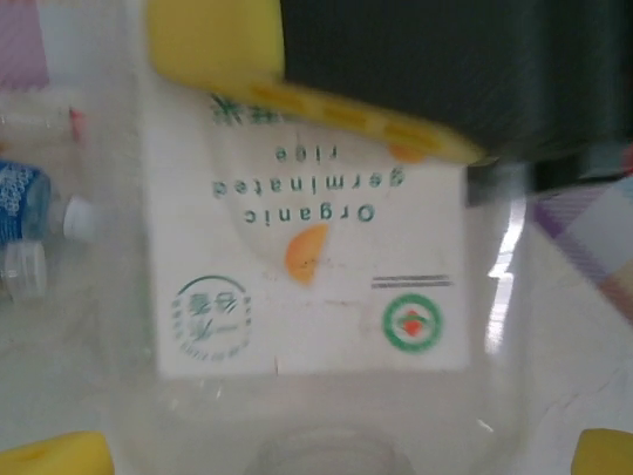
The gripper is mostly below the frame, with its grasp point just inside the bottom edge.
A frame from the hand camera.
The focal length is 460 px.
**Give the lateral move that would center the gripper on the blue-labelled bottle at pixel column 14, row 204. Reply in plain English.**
Something like 0.218m left.

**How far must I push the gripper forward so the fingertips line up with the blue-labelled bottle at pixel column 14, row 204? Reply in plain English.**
0.231m along the approach axis.

